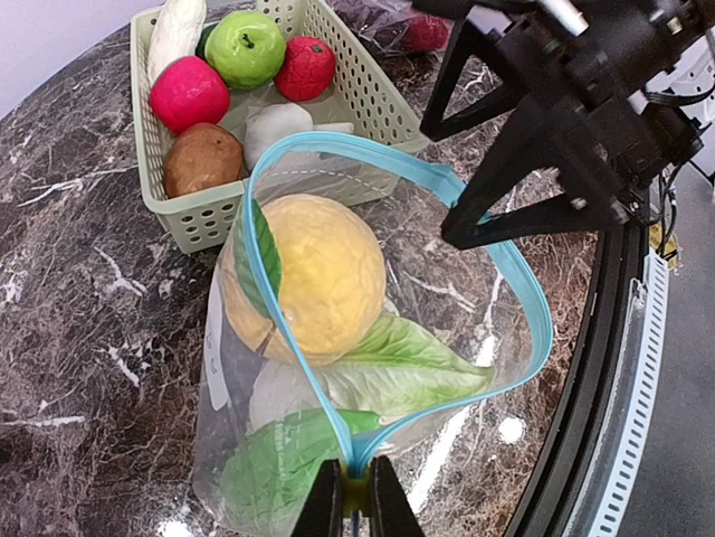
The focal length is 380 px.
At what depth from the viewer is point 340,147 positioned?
0.506 ft

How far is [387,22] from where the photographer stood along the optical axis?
0.37 m

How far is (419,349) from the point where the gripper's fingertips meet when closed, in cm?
9.1

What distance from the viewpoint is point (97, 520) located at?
19.5 centimetres

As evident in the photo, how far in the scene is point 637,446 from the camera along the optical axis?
27.3 centimetres

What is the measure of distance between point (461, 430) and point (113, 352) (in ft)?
0.90

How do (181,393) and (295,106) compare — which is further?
(295,106)

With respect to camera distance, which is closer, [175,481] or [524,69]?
[524,69]

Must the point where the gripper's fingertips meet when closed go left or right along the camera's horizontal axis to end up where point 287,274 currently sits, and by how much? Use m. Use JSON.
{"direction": "left", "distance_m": 0.025}

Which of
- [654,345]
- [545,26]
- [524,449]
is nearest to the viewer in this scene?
[545,26]

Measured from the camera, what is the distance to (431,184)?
0.18 metres

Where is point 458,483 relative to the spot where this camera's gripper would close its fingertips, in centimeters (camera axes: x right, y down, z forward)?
(8.0, 10.6, 15.6)

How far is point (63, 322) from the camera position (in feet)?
0.82

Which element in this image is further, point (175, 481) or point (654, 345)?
point (654, 345)

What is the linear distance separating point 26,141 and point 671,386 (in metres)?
0.78

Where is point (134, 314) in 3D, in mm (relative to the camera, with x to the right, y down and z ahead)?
(-166, 35, 266)

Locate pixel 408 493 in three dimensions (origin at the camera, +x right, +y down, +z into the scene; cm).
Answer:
(4.3, 16.1, 24.2)

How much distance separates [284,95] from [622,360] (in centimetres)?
44.4

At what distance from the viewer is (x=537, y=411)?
0.919 feet

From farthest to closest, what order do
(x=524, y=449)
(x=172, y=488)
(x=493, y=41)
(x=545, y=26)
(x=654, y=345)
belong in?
(x=654, y=345) > (x=524, y=449) > (x=172, y=488) > (x=493, y=41) > (x=545, y=26)

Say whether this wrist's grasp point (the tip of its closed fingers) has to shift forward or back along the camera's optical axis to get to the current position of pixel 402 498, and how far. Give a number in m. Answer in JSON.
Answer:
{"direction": "back", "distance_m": 0.022}

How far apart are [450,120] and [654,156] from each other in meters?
0.13

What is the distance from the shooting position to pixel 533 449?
265 mm

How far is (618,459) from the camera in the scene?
26.6 centimetres

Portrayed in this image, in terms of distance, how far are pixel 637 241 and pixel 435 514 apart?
15.60 inches

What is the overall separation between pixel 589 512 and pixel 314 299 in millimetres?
318

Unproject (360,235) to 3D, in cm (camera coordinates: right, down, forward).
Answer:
(0.5, -1.4, 15.7)
